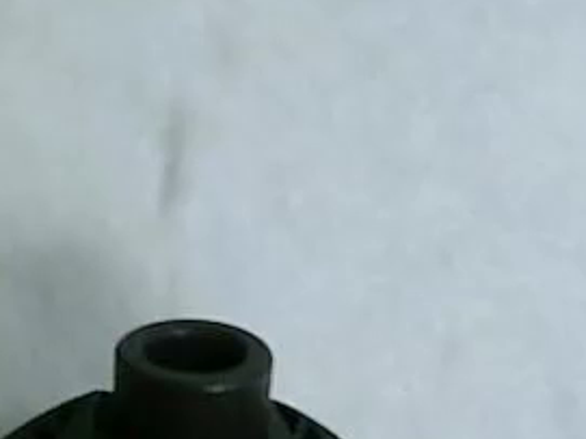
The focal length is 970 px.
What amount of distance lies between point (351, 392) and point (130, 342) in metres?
0.04

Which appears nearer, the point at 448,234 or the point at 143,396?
the point at 143,396

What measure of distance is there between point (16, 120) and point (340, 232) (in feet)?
0.18

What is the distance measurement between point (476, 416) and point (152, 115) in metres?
0.07

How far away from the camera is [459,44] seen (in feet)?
0.54

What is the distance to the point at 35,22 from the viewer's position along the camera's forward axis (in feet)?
0.51

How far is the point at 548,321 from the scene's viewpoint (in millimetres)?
161

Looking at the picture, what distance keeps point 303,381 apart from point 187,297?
23mm

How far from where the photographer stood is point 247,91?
0.519 feet

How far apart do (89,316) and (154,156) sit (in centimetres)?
2.7

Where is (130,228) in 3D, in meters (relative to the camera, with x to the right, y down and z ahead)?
(-0.025, 0.001, 0.151)

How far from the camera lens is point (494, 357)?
0.518ft

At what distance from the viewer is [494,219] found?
0.16m

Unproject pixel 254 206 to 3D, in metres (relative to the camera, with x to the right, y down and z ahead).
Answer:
(-0.006, -0.002, 0.155)

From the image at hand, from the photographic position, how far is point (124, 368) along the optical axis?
0.12 m

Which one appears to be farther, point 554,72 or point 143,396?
point 554,72

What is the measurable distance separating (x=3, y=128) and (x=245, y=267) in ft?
0.14

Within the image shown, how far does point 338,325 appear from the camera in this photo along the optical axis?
154mm

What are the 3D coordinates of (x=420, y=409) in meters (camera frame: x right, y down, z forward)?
(0.020, 0.030, 0.155)

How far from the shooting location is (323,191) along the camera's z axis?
0.16m
